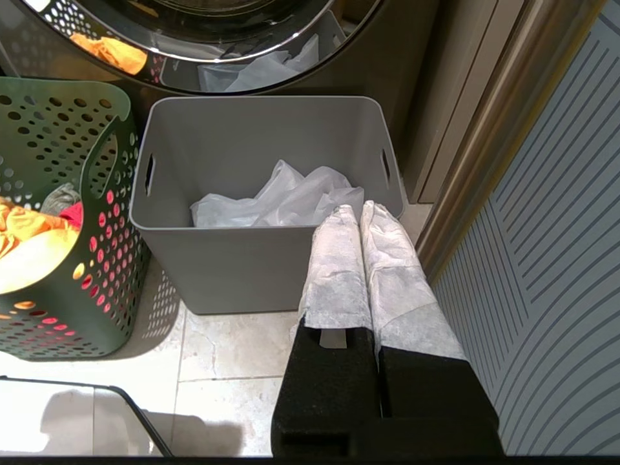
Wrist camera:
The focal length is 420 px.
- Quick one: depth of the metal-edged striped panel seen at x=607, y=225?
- 251 mm, roughly.
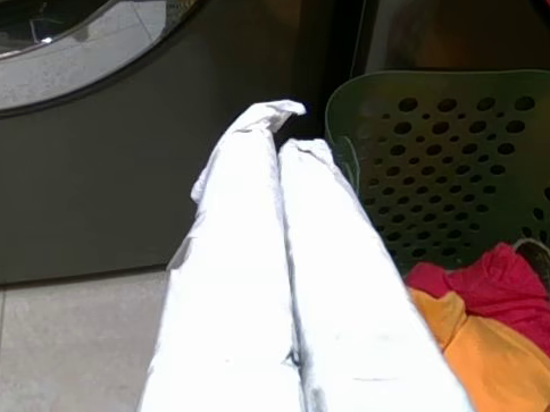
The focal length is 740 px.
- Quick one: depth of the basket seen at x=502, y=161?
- 802 mm, roughly.
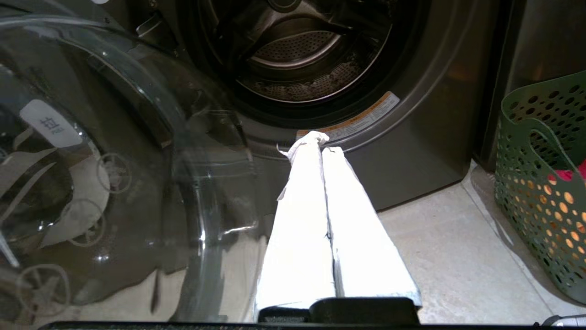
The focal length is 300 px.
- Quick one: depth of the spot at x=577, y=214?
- 456 mm, roughly.
